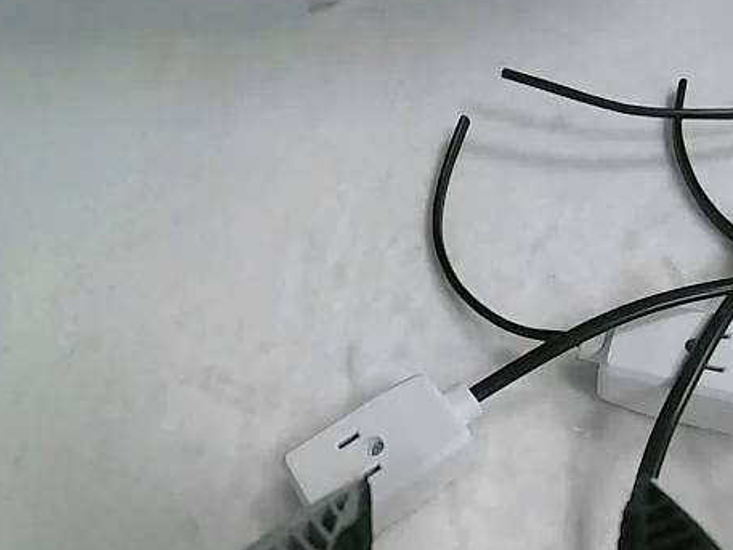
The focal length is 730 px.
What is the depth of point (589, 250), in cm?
22.3
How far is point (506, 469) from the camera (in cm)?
19.3
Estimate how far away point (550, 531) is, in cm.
18.5
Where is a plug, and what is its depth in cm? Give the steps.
Location: (401, 443)
Edges: (360, 405), (423, 502)
Size in pixels = √((423 - 360)² + (502 - 405)²) = 116 px
Physical size ≈ 2.9 cm
Depth = focal length · physical size / size in pixels = 730 · 2.9 / 116 = 18.2 cm
